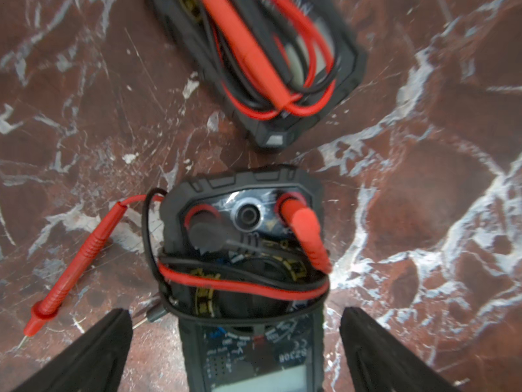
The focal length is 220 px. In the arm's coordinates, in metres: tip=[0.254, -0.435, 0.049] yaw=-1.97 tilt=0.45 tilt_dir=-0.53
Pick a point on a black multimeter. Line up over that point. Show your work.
Black multimeter: at (259, 350)
Spot straight below the gripper: (235, 318)
Gap right in the image ~ 0.011 m
Gap up in the image ~ -0.014 m
Image right, in the arm's axes = (cos(yaw), sin(yaw)) = (cos(-1.97), sin(-1.97)) = (-0.389, -0.921)
Image up, in the arm's axes = (-sin(yaw), cos(yaw)) = (0.921, -0.389)
Move = gap right * image right + gap up * image up = 0.011 * (-0.389, -0.921) + (-0.014) * (0.921, -0.389) = (-0.017, -0.005) m
Goal = tip + move = (0.254, -0.435) + (-0.017, -0.005) = (0.237, -0.440) m
Distance to move = sqrt((-0.017)**2 + (-0.005)**2) = 0.018 m
Lined up before the move (within 0.02 m)? 0.018 < 0.02, so yes
